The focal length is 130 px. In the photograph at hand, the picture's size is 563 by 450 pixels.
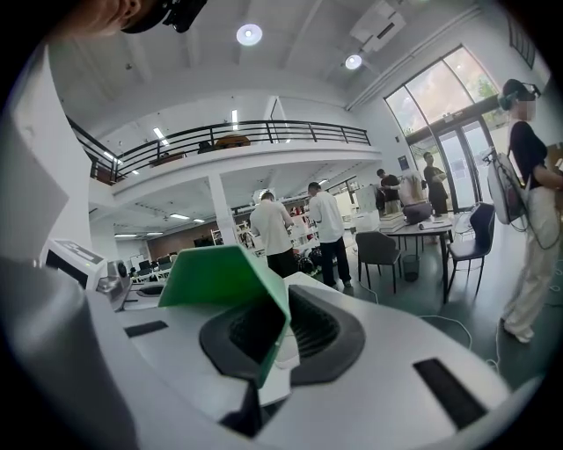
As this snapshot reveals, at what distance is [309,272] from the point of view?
2.239 metres

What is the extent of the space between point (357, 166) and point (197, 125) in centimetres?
589.0

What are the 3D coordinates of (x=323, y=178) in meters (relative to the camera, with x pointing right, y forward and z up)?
(1.627, 5.347, 1.709)

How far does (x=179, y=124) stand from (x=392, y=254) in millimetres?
5590

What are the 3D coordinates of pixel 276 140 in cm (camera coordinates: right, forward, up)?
(-20.2, 299.9, 196.6)

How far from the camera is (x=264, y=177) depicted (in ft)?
12.312

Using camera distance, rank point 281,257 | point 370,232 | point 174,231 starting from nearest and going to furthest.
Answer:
point 370,232
point 281,257
point 174,231

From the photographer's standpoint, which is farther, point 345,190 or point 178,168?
point 345,190

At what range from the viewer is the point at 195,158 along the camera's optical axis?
6.998ft

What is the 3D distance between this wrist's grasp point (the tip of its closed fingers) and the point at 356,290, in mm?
1944

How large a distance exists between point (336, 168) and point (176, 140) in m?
5.018

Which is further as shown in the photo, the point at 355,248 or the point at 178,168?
the point at 355,248

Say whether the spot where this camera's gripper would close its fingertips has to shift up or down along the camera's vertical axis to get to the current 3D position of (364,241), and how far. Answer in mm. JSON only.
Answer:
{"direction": "down", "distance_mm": 190}

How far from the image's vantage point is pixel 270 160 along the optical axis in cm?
269.5

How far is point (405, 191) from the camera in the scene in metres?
2.921

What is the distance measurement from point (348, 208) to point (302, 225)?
3766 mm

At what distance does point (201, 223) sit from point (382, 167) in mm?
7663

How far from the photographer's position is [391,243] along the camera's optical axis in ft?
3.533

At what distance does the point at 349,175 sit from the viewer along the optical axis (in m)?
5.149

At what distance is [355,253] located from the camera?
2.778 metres

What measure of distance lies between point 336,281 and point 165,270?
5.624m

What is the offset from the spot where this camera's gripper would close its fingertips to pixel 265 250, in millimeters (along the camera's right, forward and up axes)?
(-245, 1559, -357)

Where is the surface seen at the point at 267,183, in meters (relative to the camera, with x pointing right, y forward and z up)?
(-0.547, 4.173, 1.165)

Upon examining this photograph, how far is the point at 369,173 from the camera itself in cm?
452.3

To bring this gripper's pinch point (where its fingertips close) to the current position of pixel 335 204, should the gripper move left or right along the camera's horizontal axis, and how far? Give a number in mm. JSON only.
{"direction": "right", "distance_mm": 653}

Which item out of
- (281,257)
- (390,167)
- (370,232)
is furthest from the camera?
(390,167)
